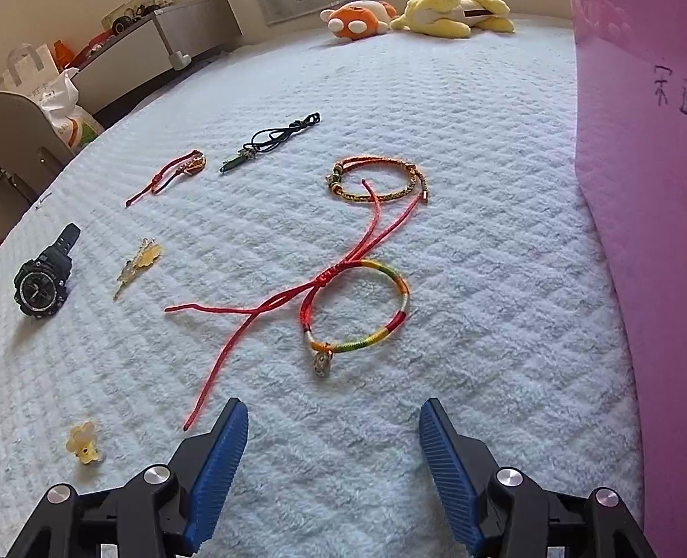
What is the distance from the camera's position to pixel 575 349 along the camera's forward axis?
11.6 cm

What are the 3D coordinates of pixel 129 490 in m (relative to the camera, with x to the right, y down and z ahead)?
(-0.050, 0.047, 0.059)

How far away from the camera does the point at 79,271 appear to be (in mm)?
257

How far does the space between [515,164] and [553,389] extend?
0.158m

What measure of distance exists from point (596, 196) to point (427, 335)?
0.123 meters

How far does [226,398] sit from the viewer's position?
0.451 ft

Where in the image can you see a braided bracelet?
(380, 181)

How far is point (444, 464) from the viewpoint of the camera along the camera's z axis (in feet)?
0.276

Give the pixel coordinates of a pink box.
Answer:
(686, 223)

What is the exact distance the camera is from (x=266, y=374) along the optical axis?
142 mm

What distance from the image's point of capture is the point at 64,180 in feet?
1.833

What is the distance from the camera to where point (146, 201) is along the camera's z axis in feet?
0.994

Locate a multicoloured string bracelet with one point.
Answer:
(360, 308)

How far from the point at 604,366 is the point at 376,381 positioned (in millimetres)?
94

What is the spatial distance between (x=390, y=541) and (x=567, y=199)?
0.199 meters

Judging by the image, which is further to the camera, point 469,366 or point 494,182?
point 494,182

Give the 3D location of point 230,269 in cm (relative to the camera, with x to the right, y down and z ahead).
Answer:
(-6.4, -0.6, 19.1)

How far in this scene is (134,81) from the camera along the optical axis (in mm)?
833

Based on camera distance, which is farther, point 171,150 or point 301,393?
point 171,150

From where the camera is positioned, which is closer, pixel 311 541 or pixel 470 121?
pixel 311 541
